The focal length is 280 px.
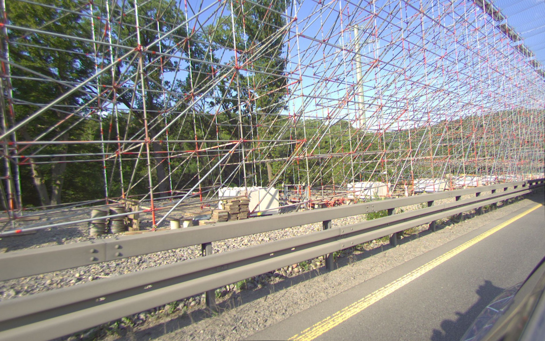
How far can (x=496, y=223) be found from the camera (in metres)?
7.50

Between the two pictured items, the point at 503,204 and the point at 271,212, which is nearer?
the point at 271,212

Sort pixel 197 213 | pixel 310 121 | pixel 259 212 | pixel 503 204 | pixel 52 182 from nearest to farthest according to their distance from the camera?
1. pixel 259 212
2. pixel 197 213
3. pixel 503 204
4. pixel 310 121
5. pixel 52 182

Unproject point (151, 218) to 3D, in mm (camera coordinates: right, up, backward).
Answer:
(-3931, -1636, -9404)

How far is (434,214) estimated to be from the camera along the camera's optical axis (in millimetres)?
5965

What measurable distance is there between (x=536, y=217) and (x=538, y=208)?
2673mm

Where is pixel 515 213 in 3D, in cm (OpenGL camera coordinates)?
(803, -144, -917)

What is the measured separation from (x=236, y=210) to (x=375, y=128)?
13.5 meters

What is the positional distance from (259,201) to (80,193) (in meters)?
30.1

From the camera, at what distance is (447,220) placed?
7602 mm

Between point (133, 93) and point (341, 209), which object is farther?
point (341, 209)

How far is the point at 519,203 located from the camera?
38.7 ft

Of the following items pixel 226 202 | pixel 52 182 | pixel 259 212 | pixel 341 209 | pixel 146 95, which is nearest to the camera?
pixel 146 95

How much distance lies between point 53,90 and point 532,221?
1079 inches

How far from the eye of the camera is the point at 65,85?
6.71 metres

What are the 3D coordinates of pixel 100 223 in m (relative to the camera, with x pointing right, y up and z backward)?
(-5.07, -1.63, -8.50)

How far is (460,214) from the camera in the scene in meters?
7.79

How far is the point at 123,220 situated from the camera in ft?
27.5

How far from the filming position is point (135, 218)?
897cm

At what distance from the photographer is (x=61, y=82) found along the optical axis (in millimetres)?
6545

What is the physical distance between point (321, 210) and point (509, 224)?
5.08 meters

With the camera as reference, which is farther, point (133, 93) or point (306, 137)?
point (306, 137)

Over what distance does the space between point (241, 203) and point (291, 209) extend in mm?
3671
